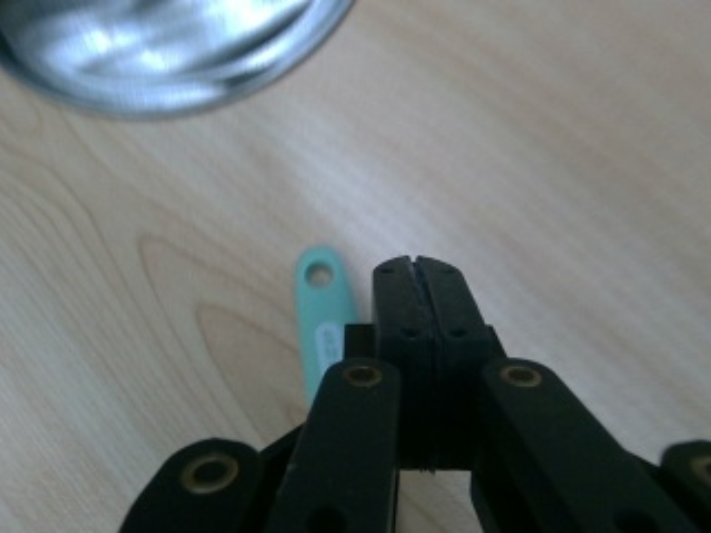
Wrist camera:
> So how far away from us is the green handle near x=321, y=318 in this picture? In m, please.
Around 0.132 metres.
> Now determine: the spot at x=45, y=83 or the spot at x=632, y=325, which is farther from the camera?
The spot at x=45, y=83.
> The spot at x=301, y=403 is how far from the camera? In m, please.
Around 0.132 metres.
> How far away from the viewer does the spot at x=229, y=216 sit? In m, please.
Around 0.146 metres.
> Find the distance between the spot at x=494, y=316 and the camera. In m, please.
Around 0.135 metres.
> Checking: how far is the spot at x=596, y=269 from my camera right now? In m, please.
Around 0.137 metres.
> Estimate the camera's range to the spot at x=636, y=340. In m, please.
Around 0.132 metres.
